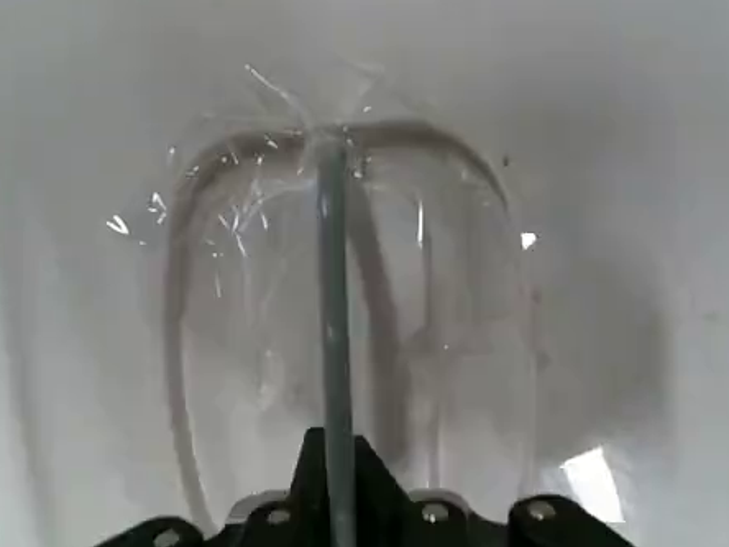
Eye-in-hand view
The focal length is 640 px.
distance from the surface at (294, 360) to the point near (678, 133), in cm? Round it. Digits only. 10
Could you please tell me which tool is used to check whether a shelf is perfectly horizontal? A spirit level
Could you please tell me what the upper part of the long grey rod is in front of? The upper part of the rod is in front of the clear, shiny material.
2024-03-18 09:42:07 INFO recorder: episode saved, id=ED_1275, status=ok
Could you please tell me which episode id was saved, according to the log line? The saved episode id is ED_1275.
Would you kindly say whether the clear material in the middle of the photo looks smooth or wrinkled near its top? It looks wrinkled near the top, with many small shiny creases.
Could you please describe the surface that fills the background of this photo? It is a pale, whitish-grey surface with soft shadows and some bright reflections.
